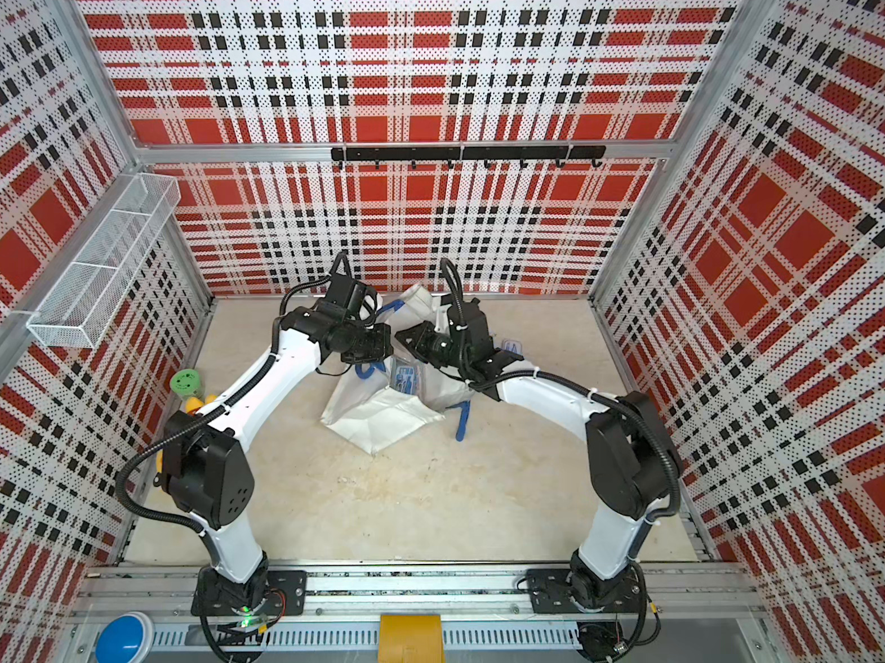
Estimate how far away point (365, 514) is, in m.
0.843
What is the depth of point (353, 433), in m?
0.898
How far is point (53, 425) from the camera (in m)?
0.703
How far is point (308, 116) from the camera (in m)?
0.871
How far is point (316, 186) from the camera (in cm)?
100.2
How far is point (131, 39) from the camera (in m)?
0.764
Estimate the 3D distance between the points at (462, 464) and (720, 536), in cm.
52.3
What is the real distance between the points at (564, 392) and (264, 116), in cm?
79.8
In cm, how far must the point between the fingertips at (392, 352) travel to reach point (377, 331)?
10.6
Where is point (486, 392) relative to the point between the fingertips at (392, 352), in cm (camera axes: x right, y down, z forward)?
15.3, 6.0, -15.5
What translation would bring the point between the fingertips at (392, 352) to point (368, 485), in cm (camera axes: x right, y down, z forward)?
-5.1, 28.7, 4.0
